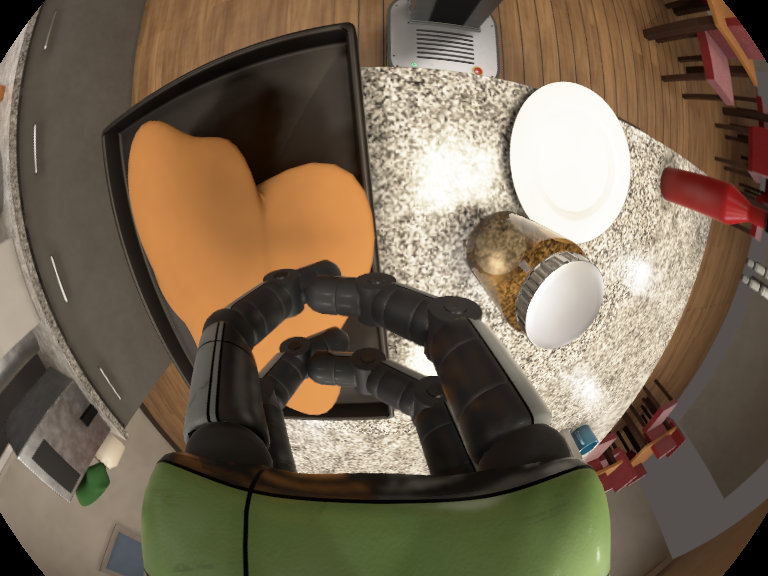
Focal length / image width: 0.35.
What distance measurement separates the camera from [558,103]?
262 millimetres

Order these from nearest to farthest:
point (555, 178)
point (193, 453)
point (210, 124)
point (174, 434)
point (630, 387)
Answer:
point (193, 453), point (210, 124), point (555, 178), point (630, 387), point (174, 434)

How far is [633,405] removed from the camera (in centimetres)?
234.1

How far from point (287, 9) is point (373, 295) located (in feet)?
5.358

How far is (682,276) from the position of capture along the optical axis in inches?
15.81

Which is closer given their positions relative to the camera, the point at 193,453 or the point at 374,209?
the point at 193,453

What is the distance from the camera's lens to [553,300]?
0.706ft

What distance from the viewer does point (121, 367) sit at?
102.6 centimetres

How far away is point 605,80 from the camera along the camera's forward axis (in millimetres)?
857

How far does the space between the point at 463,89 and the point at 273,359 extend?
1.226ft

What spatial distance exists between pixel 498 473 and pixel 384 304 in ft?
0.218

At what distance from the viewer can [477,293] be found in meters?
0.415

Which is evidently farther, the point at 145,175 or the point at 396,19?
the point at 396,19

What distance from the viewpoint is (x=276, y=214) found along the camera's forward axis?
24.0cm

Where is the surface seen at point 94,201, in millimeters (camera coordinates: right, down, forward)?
(-1617, -483, 802)

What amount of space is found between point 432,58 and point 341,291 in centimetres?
111.4

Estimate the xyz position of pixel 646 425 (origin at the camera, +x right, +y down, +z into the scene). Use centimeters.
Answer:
(328.4, 172.0, 186.1)

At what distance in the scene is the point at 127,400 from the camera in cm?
102.0

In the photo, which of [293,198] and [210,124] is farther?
[210,124]

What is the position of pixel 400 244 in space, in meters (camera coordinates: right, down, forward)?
(0.024, -0.062, 0.378)

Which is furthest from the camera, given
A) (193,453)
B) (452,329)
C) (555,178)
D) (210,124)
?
(555,178)

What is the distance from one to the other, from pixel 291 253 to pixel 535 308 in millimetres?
242

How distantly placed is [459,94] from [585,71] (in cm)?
155.9
